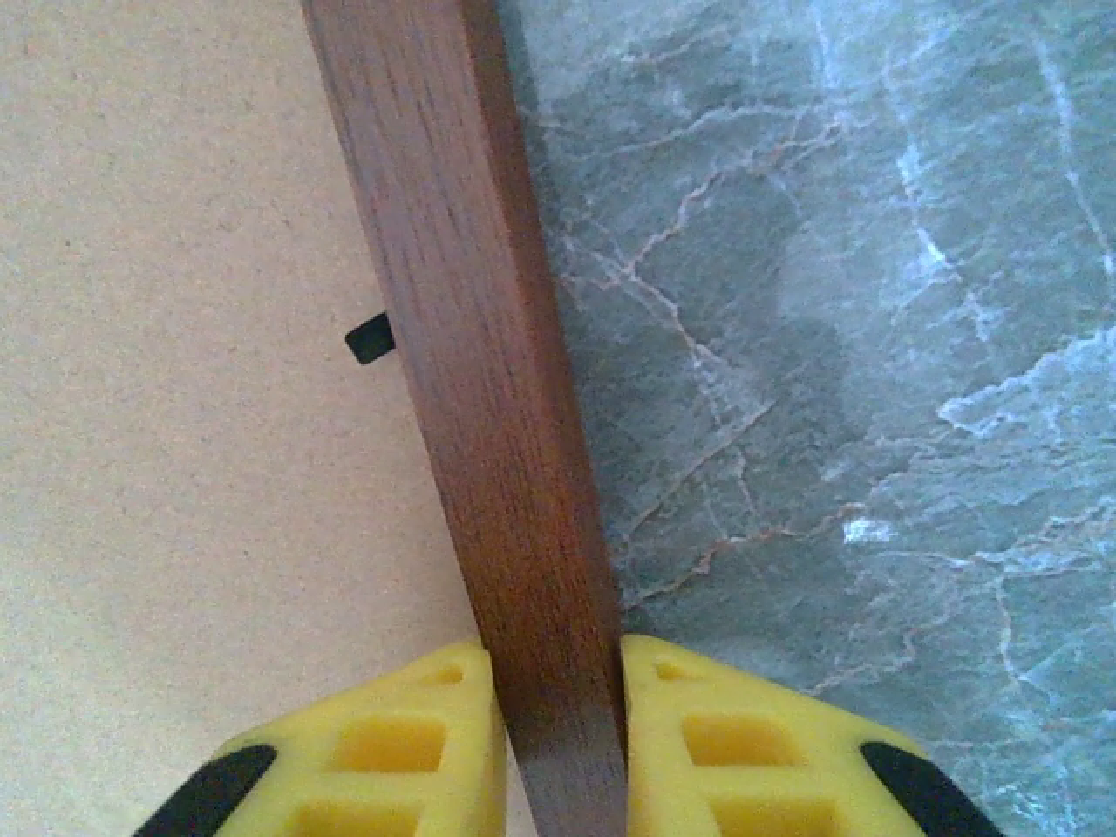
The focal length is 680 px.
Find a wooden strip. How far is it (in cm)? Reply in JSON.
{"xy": [415, 70], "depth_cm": 6.5}
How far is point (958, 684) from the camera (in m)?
0.094
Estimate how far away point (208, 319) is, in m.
0.091
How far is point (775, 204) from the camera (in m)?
0.076
